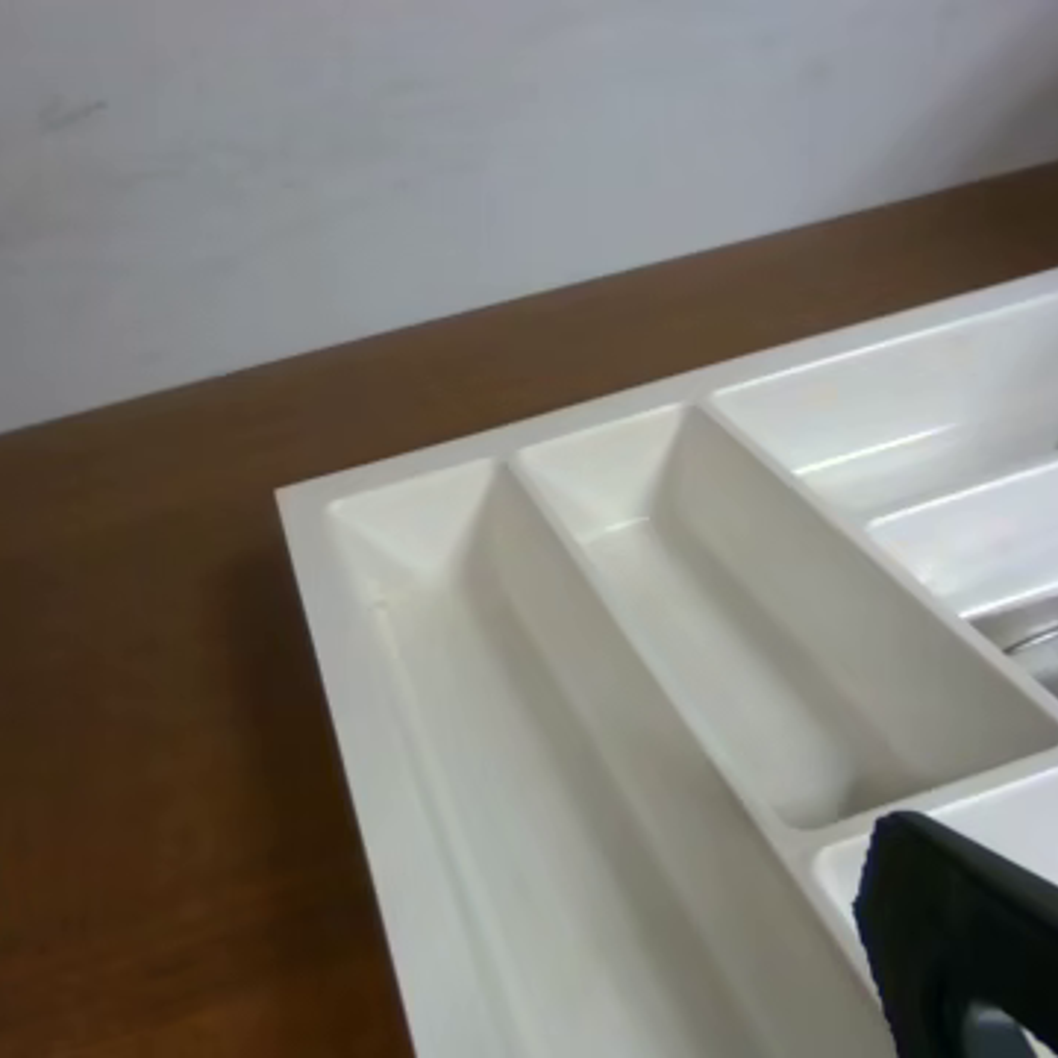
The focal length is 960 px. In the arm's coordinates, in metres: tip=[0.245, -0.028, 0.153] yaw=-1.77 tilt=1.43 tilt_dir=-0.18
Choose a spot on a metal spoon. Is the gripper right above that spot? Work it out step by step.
Metal spoon: at (1033, 621)
Spot straight below the gripper: below the image
Gap right in the image ≈ 0.183 m
Gap up in the image ≈ 0.186 m
Image right, in the arm's axes = (cos(yaw), sin(yaw)) = (cos(-1.77), sin(-1.77)) = (-0.198, -0.980)
Image up, in the arm's axes = (-sin(yaw), cos(yaw)) = (0.980, -0.198)
Move = gap right × image right + gap up × image up = 0.183 × (-0.198, -0.980) + 0.186 × (0.980, -0.198) = (0.146, -0.216) m
Target = tip + move = (0.245, -0.028) + (0.146, -0.216) = (0.391, -0.244) m
Distance to move = √(0.146² + (-0.216)²) = 0.261 m
Lined up (within 0.02 m)? 0.261 ≥ 0.02, so no
